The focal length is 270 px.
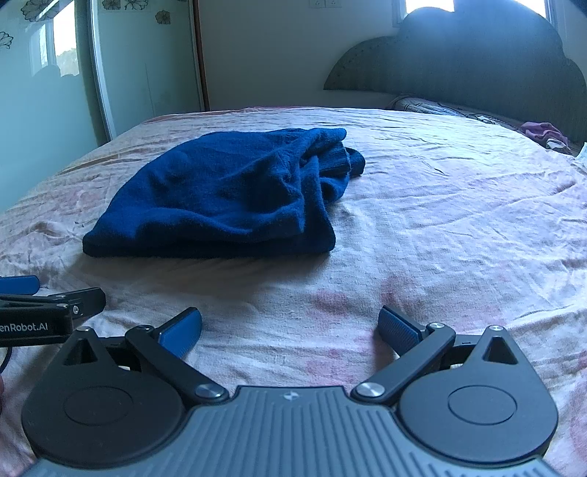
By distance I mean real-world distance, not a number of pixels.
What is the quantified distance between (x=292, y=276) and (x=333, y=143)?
16.4cm

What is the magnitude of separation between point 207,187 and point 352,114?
0.471m

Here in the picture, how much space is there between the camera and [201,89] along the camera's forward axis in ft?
4.566

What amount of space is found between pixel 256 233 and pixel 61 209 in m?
0.317

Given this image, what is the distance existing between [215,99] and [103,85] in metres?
0.831

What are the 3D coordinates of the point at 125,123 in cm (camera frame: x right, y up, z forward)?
(-70.1, 51.7, 91.5)

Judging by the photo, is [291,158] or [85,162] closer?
[291,158]

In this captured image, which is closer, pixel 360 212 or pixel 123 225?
pixel 123 225

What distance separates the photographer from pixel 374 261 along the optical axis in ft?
0.504

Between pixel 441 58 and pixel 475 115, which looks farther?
pixel 441 58

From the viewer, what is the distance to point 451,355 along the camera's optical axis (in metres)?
0.076

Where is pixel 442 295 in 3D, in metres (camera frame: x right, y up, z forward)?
(0.079, -0.026, 0.128)

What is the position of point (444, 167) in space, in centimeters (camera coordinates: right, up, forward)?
(17.9, 9.3, 27.8)

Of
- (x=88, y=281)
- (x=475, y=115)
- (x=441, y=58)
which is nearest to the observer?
(x=88, y=281)

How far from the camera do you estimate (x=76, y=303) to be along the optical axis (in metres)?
0.096

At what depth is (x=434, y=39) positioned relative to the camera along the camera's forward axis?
0.978 m

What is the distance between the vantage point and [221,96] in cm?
144.5

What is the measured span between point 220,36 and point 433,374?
1.748m

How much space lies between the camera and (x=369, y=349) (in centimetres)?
10.9

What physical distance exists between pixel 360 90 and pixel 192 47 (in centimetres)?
100.0

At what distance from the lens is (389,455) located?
0.037 m

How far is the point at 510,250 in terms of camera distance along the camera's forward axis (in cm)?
14.9

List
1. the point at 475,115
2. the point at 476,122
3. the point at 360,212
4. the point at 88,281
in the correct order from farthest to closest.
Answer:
the point at 475,115, the point at 476,122, the point at 360,212, the point at 88,281
